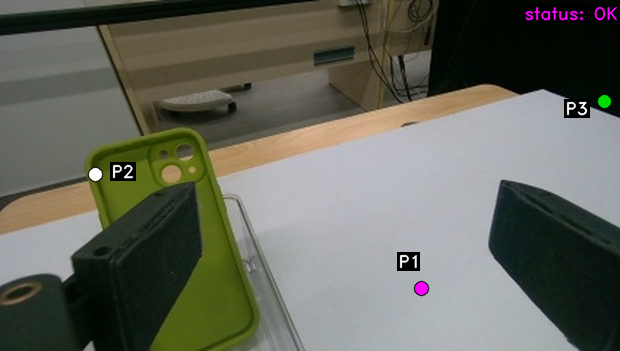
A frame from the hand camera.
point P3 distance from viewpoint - 38.0 inches
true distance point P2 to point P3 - 51.5 inches
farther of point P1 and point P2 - point P1
